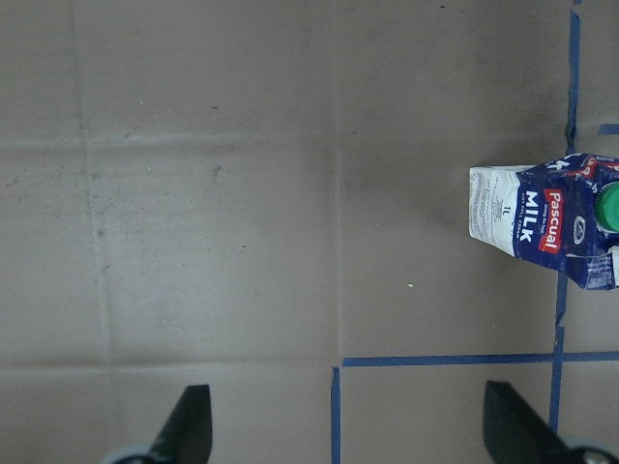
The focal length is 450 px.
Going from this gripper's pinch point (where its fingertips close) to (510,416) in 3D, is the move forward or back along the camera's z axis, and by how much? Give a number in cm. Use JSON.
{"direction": "back", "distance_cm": 3.5}

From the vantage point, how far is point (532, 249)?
12.91 inches

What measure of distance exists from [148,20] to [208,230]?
8.25 inches

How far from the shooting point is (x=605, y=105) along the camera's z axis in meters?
0.436

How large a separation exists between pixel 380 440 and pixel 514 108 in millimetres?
375

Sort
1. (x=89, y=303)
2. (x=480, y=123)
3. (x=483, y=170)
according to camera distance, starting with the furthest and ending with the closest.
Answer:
(x=89, y=303)
(x=480, y=123)
(x=483, y=170)

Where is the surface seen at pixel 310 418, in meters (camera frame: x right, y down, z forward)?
(0.000, 0.202, 0.491)

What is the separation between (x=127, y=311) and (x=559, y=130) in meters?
0.477

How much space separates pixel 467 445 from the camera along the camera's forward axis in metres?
0.494

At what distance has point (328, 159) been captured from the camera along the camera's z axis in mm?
447

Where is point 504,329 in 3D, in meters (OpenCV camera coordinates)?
(0.204, 0.101, 0.473)

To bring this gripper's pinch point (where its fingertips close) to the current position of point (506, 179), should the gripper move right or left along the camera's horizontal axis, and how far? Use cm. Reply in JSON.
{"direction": "right", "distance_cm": 14.5}

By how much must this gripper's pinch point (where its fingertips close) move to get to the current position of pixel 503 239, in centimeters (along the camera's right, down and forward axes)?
(14.3, -5.3, 20.2)

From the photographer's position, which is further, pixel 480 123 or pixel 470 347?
pixel 470 347

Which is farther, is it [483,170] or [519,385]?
[519,385]

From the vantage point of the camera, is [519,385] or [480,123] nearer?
[480,123]

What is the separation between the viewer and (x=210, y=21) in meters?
0.429

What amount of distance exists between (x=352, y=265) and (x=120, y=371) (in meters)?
0.275

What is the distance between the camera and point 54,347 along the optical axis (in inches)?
18.93

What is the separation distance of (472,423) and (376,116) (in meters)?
0.346

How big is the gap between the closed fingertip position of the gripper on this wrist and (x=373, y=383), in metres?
0.344

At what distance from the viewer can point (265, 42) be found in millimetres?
431

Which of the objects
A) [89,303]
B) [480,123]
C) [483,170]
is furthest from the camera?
[89,303]

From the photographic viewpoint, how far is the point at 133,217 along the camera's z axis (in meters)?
0.458

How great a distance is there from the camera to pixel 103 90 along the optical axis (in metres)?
0.439

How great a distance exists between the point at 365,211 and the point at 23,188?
348mm

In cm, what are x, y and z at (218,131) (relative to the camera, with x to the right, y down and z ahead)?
(-9.2, -10.1, 44.4)
